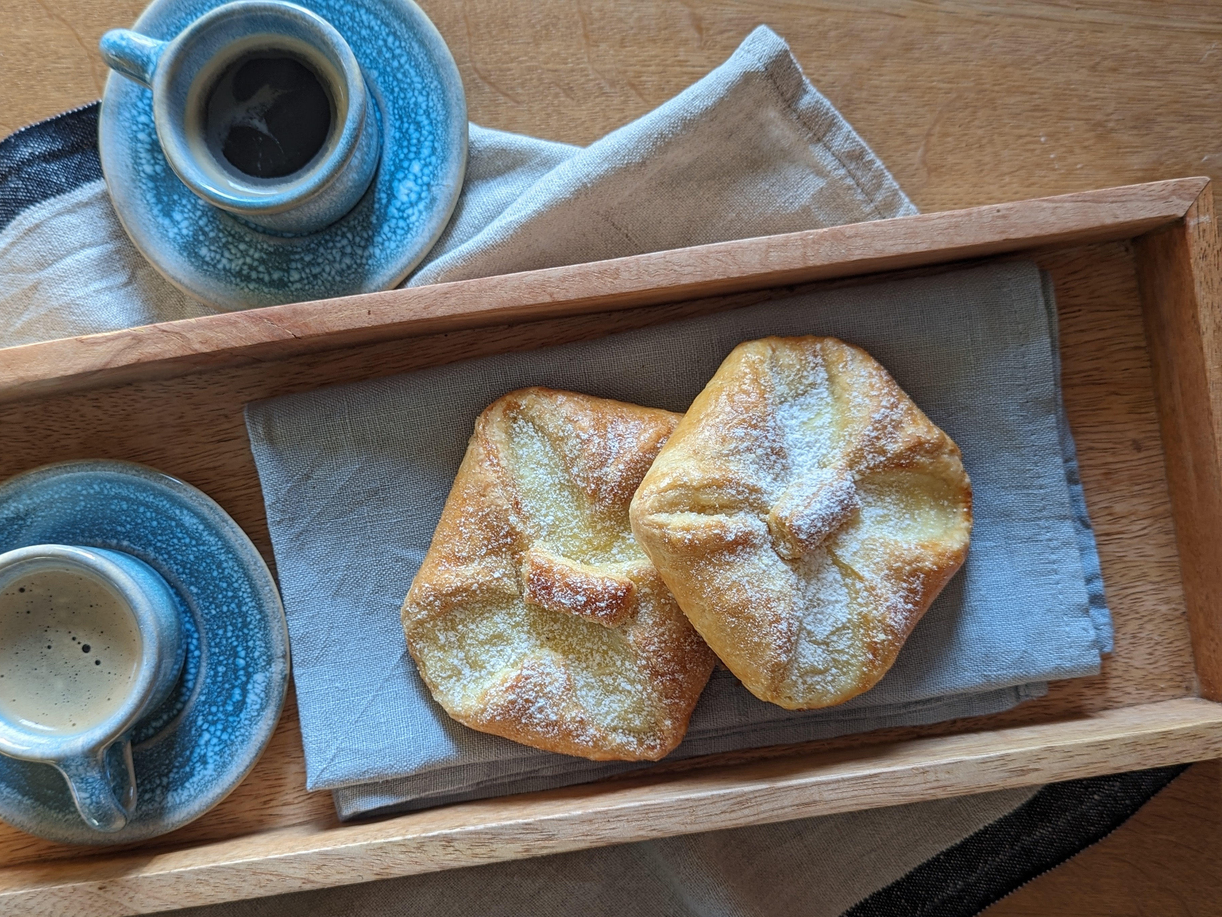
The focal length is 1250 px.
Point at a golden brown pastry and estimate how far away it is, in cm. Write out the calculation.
Position in the image: (804, 516)
Edges: (798, 340), (812, 706)
Span in pixels = sqrt((812 - 798)^2 + (706 - 340)^2) = 366 px
Physical span: about 10.7 cm
Distance from the camera = focal length * physical span / span in pixels = 1250 * 10.7 / 366 = 36.5 cm
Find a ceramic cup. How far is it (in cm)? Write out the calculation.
Position in the image: (63, 663)
Edges: (19, 549), (124, 822)
Span in pixels = sqrt((124 - 19)^2 + (822 - 549)^2) = 292 px
Physical span: about 8.8 cm
Distance from the camera = focal length * physical span / span in pixels = 1250 * 8.8 / 292 = 37.7 cm
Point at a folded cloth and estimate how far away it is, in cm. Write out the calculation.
Position in the image: (418, 442)
Edges: (287, 594), (1072, 456)
Span in pixels = sqrt((1072 - 287)^2 + (594 - 456)^2) = 797 px
Physical span: about 25.0 cm
Distance from the camera = focal length * physical span / span in pixels = 1250 * 25.0 / 797 = 39.2 cm
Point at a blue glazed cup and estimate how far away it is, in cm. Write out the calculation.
Position in the image: (102, 737)
Edges: (25, 547), (121, 825)
Span in pixels = sqrt((121 - 25)^2 + (825 - 547)^2) = 294 px
Physical span: about 8.6 cm
Distance from the camera = focal length * physical span / span in pixels = 1250 * 8.6 / 294 = 36.6 cm
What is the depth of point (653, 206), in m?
0.399
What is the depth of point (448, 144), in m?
0.397
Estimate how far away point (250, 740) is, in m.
0.396
